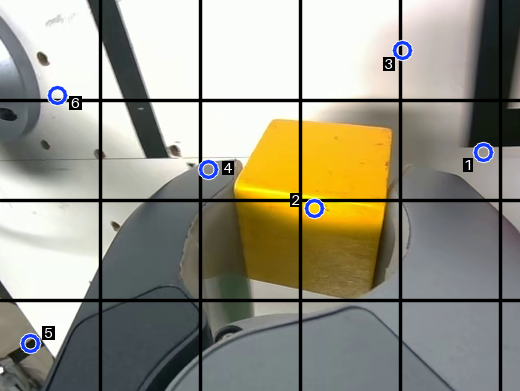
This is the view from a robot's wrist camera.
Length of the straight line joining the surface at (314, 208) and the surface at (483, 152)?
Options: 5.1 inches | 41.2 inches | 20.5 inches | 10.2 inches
5.1 inches
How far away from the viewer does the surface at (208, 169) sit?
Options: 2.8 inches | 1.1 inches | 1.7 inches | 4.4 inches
4.4 inches
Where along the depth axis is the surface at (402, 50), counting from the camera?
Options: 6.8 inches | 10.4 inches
6.8 inches
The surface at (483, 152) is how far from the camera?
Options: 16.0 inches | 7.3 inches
7.3 inches
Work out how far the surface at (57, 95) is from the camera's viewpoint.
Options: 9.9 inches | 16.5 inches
9.9 inches
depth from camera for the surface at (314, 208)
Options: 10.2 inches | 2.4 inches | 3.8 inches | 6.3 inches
3.8 inches
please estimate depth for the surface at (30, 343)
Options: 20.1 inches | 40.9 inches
40.9 inches
